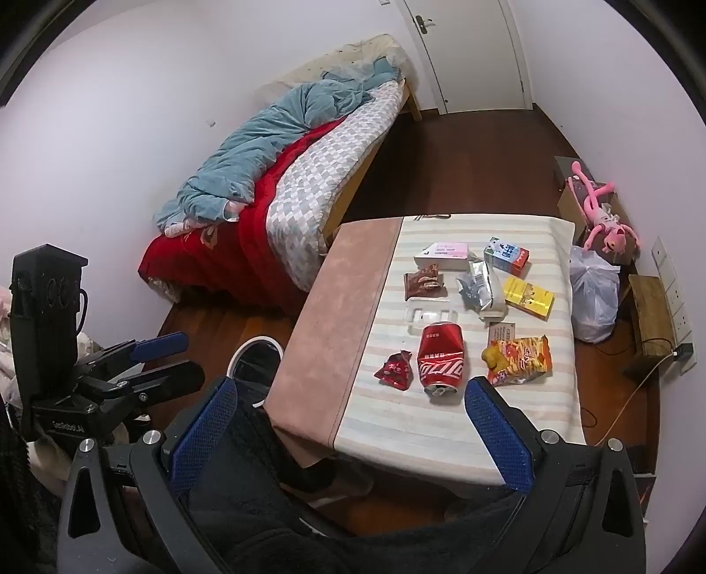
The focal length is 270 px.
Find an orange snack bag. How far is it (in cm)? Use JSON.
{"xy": [519, 358], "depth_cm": 36.6}
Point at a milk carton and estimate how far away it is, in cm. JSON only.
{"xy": [508, 256], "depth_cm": 46.1}
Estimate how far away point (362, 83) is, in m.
1.676
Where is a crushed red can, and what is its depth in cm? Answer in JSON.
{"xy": [441, 360], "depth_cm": 39.9}
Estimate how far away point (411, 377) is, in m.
0.448
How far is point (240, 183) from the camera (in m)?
1.011
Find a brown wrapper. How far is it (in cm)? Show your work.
Pixel: (422, 279)
Endpoints: (404, 284), (438, 279)
Apparent size = √((438 − 404)² + (284 − 279)²) = 34 px
True size ≈ 7.0 cm
Depth = focal length × true size / apparent size = 270 × 7.0 / 34 = 55.6 cm
